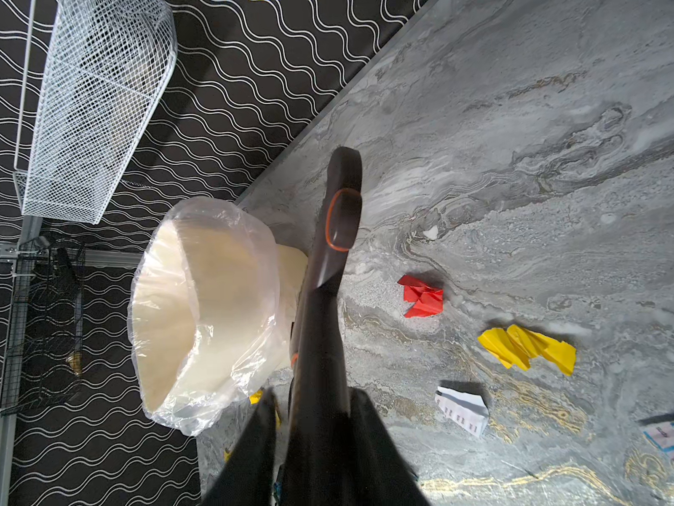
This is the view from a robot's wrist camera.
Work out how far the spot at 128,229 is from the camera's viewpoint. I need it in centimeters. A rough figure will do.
Approximately 78 cm.
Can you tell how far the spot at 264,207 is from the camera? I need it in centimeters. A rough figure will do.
It's roughly 68 cm from the lens.
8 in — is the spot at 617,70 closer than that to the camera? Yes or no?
no
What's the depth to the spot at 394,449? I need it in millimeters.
Looks like 64 mm.
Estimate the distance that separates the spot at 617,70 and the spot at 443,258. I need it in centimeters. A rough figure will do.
approx 25 cm
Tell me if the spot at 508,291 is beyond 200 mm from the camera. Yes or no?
yes
